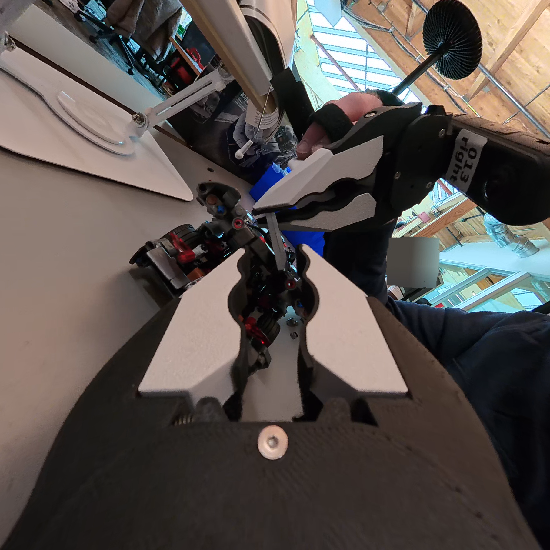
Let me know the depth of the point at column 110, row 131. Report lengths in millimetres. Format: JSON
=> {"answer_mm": 266}
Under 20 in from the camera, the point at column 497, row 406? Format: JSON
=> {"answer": true}
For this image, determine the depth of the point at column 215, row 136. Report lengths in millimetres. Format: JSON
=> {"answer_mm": 521}
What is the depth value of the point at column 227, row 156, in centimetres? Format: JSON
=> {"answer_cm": 60.0}
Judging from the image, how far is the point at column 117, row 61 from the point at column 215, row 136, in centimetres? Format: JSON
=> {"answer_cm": 344.6}
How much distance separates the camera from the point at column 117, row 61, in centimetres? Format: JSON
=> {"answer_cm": 270.9}
